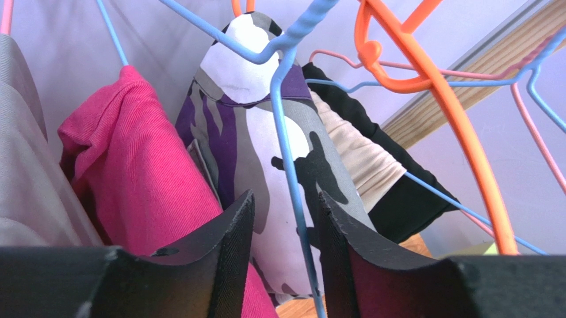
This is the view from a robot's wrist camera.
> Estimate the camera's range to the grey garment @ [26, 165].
15.8 centimetres
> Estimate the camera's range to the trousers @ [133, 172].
19.8 centimetres
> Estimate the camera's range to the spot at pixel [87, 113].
20.7 centimetres
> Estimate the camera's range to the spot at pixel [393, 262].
6.6 centimetres
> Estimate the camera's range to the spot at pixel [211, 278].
6.6 centimetres
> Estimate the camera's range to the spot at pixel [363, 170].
30.8 centimetres
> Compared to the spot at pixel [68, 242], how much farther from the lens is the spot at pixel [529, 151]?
43.3 centimetres
